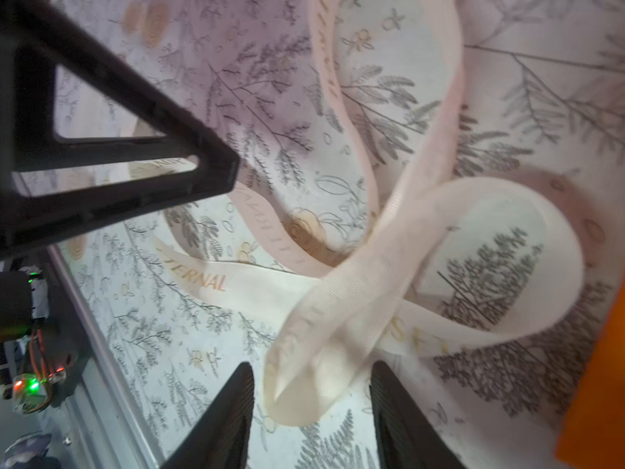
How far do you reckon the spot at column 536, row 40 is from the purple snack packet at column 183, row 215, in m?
I don't see the purple snack packet anywhere in the frame.
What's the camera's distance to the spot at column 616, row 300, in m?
The spot at column 616, row 300 sits about 0.081 metres away.
